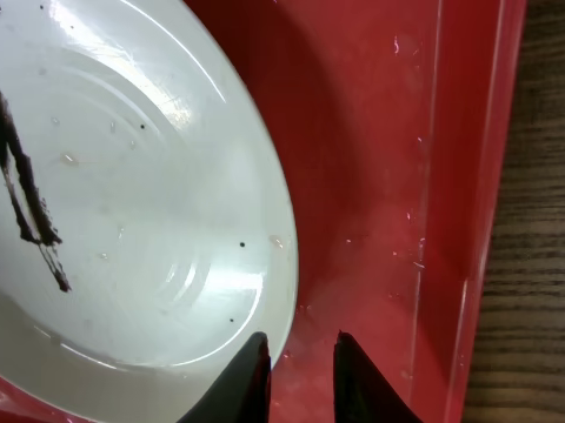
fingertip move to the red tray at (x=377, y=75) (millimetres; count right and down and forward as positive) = [+21, -61, +39]
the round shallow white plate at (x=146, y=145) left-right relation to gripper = left
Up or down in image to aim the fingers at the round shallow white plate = up
